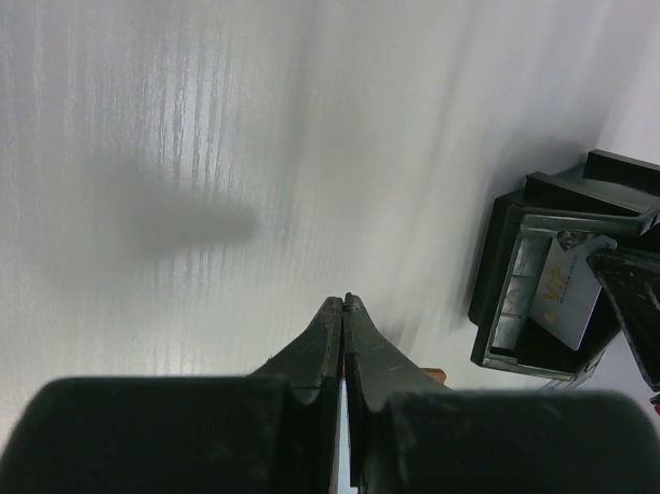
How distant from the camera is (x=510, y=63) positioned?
219 millimetres

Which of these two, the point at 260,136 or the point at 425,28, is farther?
the point at 425,28

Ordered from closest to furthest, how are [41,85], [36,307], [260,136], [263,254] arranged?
[41,85]
[36,307]
[260,136]
[263,254]

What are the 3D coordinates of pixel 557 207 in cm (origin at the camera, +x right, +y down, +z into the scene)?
(14.2, -2.5, 25.8)

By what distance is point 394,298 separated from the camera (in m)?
0.242

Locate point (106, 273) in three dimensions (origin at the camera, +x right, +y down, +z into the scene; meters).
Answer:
(-0.070, 0.008, 0.133)

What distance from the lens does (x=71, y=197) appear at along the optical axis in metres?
0.119

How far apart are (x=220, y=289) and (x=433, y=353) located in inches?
7.66

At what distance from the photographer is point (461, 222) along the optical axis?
0.254 meters

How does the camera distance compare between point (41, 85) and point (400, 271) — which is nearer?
point (41, 85)

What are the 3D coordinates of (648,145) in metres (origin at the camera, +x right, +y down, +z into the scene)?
(0.326, -0.104, 0.420)

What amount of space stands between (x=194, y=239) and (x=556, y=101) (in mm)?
243

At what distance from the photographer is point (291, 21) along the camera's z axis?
5.38 inches

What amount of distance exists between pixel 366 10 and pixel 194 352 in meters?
0.145

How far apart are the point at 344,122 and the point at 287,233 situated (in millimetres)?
50

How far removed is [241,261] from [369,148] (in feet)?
0.239

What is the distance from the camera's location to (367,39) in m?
0.158

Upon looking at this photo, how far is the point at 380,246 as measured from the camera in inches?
8.44

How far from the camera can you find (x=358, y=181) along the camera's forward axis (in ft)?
0.608

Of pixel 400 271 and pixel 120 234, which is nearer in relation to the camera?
pixel 120 234

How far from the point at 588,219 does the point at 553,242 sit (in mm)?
43

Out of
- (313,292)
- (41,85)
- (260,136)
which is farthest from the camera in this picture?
(313,292)

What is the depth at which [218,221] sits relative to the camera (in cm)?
15.1
